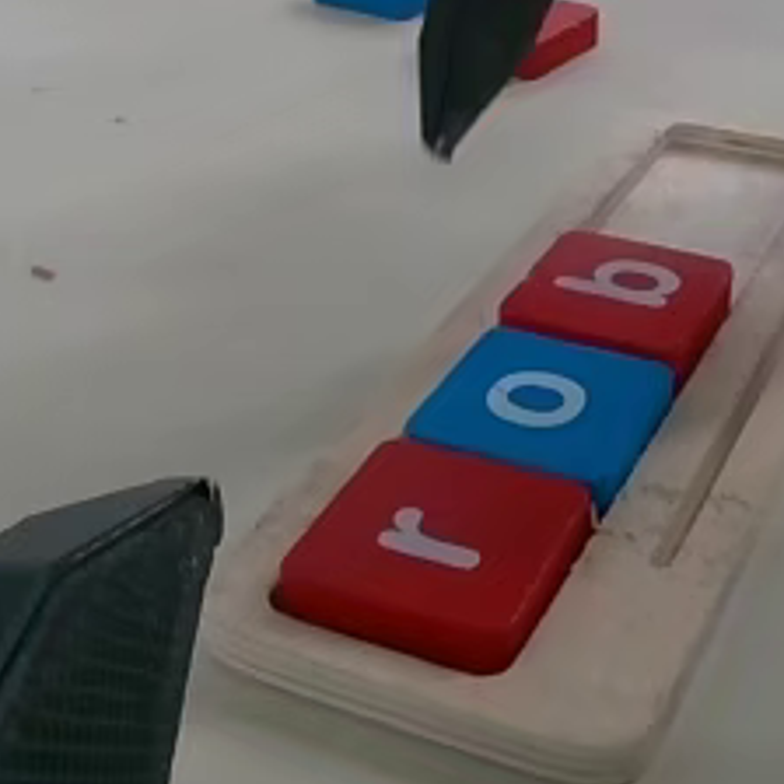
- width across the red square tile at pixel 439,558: 3.5 cm
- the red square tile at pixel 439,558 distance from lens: 18.4 cm
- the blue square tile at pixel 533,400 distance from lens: 21.3 cm
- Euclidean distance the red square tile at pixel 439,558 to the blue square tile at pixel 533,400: 3.8 cm
